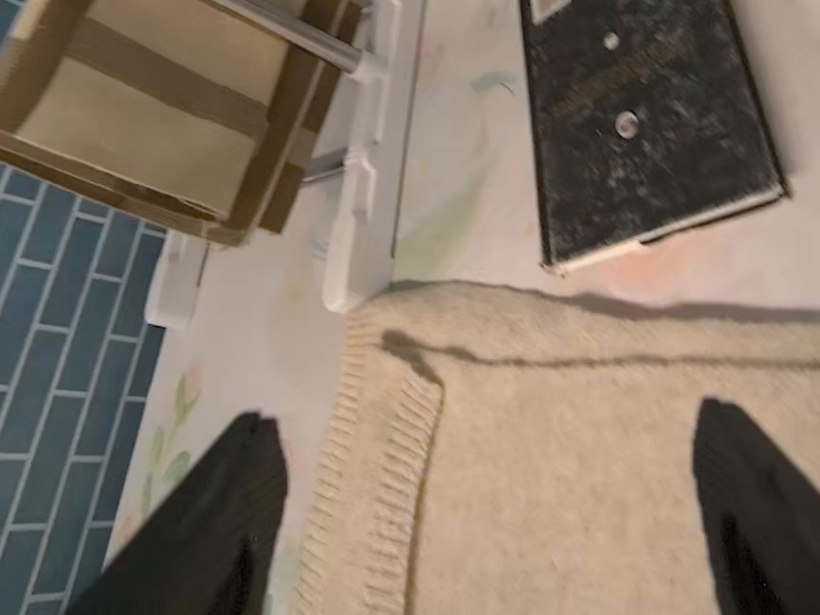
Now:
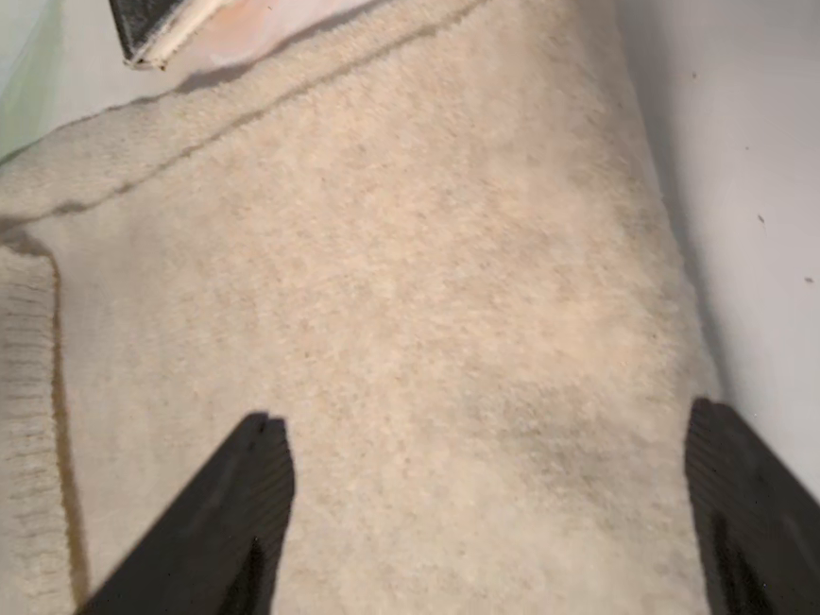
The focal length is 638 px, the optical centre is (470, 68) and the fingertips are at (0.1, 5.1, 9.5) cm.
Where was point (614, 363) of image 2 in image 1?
out of view
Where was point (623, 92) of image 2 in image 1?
out of view
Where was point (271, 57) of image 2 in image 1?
[676, 317]
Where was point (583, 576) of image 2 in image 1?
out of view
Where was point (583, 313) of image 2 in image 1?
out of view
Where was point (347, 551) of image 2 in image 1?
out of view
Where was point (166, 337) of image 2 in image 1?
[534, 501]
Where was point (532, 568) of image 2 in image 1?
out of view
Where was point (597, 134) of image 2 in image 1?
out of view
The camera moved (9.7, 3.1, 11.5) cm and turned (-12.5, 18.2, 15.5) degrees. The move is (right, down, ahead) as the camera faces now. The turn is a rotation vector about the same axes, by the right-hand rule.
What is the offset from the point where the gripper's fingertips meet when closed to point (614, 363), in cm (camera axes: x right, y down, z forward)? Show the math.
Same point in image 1: out of view, so can't triangulate
Depth by eye: about 17.1 cm
Right of the camera: about 3.9 cm
Down from the camera: about 7.4 cm
Offset = (right, down, depth) - fingertips = (3.9, 7.4, 17.1) - (0.1, 5.1, 9.5) = (3.8, 2.3, 7.6) cm
Between the fingers? no
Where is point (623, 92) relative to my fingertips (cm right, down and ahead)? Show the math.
Same point in image 1: out of view, so can't triangulate
Depth by eye: about 17.5 cm
Right of the camera = (x - centre x) * depth / focal length = (623 - 470) * 17.5 / 638 = 4.2 cm
Down from the camera = (y - centre y) * depth / focal length = (92 - 68) * 17.5 / 638 = 0.7 cm
Offset = (right, down, depth) - fingertips = (4.2, 0.7, 17.5) - (0.1, 5.1, 9.5) = (4.1, -4.4, 8.0) cm
Between the fingers? no
